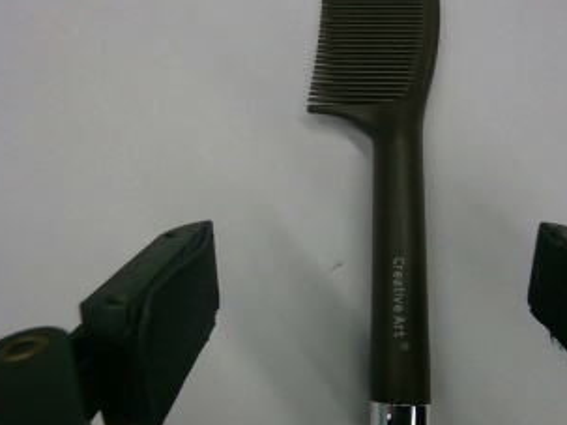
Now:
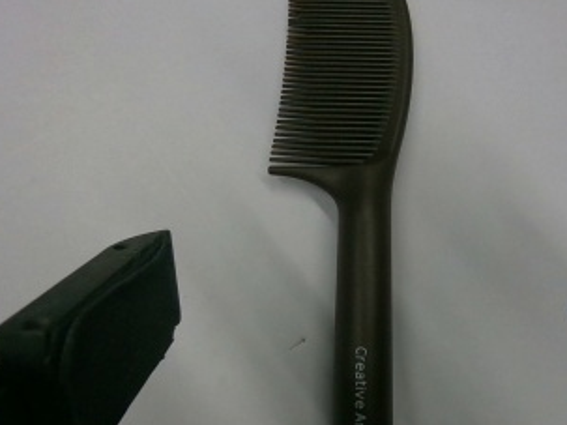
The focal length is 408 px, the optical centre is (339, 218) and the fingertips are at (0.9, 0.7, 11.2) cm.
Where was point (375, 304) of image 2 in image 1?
[410, 220]
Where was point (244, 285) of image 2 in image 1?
[285, 214]
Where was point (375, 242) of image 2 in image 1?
[408, 167]
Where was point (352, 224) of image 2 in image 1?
[387, 151]
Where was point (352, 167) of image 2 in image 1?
[386, 105]
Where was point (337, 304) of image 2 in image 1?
[374, 224]
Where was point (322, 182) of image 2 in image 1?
[357, 119]
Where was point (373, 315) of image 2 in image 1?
[409, 229]
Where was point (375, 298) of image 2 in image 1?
[410, 215]
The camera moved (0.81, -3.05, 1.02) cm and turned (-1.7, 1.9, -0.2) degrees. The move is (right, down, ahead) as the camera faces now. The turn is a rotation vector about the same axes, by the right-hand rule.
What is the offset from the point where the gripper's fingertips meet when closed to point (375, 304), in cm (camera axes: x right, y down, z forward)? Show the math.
Same point in image 1: (410, 220)
Lens distortion: small
Corrected for the turn = (410, 220) rotated by (1.7, -1.9, 0.2) degrees = (396, 208)
Disparity in y = 208 - 304 = -96 px
Pixels from centre = 208 - 218 = -10 px
Depth = (focal length * move down - pixels from centre * move ahead) / disparity = (408 * (-3.05) - (-10) * 1.02) / (-96) = (-1244.4 - (-10.2)) / (-96) = -1234.2 / (-96) = 12.9 cm
Right of the camera = (x - centre x) * depth / focal length = (375 - 339) * 12.9 / 408 = 1.1 cm
Down from the camera = (y - centre y) * depth / focal length = (304 - 218) * 12.9 / 408 = 2.7 cm
Offset = (right, down, depth) - fingertips = (1.1, 2.7, 12.9) - (0.9, 0.7, 11.2) = (0.2, 2.0, 1.7) cm
Between the fingers? no
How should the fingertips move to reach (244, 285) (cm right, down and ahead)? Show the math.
Same point in image 1: (285, 214)
Lens distortion: small
Corrected for the turn = (285, 214) rotated by (1.7, -1.9, 0.2) degrees = (271, 202)
Disparity in y = 202 - 285 = -83 px
Pixels from centre = 202 - 218 = -16 px
Depth = (focal length * move down - pixels from centre * move ahead) / disparity = (408 * (-3.05) - (-16) * 1.02) / (-83) = (-1244.4 - (-16.32)) / (-83) = -1228.08 / (-83) = 14.8 cm
Right of the camera = (x - centre x) * depth / focal length = (244 - 339) * 14.8 / 408 = -3.4 cm
Down from the camera = (y - centre y) * depth / focal length = (285 - 218) * 14.8 / 408 = 2.4 cm
Offset = (right, down, depth) - fingertips = (-3.4, 2.4, 14.8) - (0.9, 0.7, 11.2) = (-4.3, 1.7, 3.6) cm
Between the fingers? no
